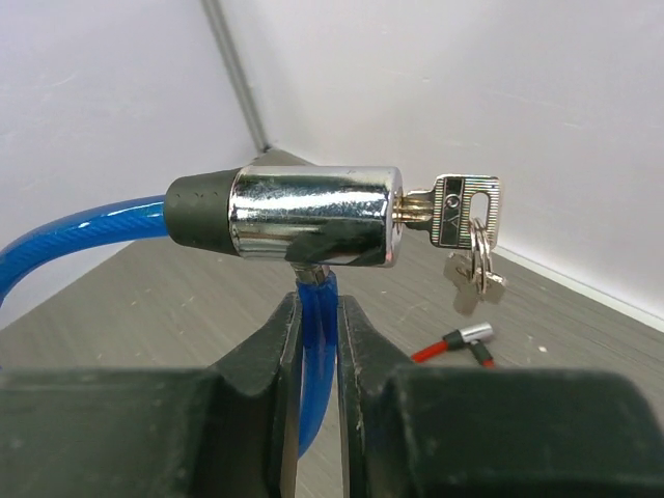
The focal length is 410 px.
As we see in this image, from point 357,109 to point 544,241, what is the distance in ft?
1.189

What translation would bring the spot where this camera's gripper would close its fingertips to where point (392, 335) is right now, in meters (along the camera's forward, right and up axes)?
(0.411, 0.093, -0.095)

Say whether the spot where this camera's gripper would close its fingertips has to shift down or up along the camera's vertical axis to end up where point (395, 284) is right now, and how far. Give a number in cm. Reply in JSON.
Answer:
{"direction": "down", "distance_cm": 2.9}

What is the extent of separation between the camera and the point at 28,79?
65.9 centimetres

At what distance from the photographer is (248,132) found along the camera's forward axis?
0.982 meters

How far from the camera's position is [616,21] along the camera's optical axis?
0.366m

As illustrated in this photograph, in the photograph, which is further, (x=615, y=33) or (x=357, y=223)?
(x=615, y=33)

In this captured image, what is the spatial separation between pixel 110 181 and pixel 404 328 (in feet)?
2.123

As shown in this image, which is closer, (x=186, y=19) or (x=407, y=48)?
(x=407, y=48)

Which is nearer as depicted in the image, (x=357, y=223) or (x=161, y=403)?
(x=161, y=403)

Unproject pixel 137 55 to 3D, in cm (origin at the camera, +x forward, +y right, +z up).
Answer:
(74.9, -35.1, 36.8)

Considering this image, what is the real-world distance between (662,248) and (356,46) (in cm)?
47.9

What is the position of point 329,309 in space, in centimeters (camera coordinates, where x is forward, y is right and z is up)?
(12.6, 0.1, -1.7)

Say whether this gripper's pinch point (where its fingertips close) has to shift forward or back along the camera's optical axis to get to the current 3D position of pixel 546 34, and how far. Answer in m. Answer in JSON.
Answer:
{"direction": "forward", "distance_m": 0.264}

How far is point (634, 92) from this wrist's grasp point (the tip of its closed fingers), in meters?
0.420

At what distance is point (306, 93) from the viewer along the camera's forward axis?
770 mm

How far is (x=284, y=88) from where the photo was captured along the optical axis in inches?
32.01

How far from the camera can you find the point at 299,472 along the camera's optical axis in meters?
0.465

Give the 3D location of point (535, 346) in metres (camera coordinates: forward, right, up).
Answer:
(0.507, 0.262, -0.116)

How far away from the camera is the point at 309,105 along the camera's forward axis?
30.81 inches

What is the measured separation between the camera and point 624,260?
501 millimetres

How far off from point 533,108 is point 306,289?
46.3 cm

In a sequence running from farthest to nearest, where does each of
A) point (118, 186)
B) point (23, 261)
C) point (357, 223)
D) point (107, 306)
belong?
point (118, 186) > point (107, 306) > point (23, 261) > point (357, 223)

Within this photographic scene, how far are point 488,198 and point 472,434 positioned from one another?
73mm

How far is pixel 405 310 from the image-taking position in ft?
1.917

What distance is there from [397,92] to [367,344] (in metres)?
0.581

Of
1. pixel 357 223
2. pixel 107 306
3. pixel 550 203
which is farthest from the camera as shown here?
pixel 107 306
